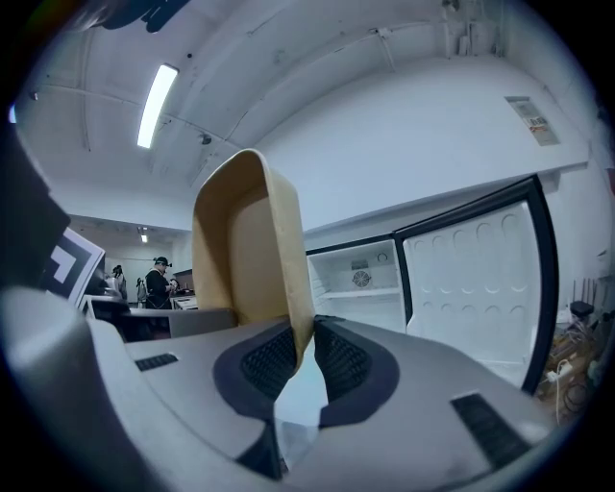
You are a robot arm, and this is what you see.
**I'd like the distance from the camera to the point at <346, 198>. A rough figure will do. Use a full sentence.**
The point at <346, 198> sits 107 cm from the camera.

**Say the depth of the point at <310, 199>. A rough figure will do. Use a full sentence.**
Looking through the camera, the point at <310, 199> is about 125 cm away.

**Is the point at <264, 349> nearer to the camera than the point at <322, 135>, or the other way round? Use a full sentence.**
Of the point at <322, 135> and the point at <264, 349>, nearest the camera position is the point at <264, 349>.

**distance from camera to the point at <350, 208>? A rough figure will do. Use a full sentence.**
From the viewpoint of this photo, the point at <350, 208> is 105 cm away.

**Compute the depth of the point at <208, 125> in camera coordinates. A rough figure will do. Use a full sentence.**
The camera's distance to the point at <208, 125> comes out to 135 cm.

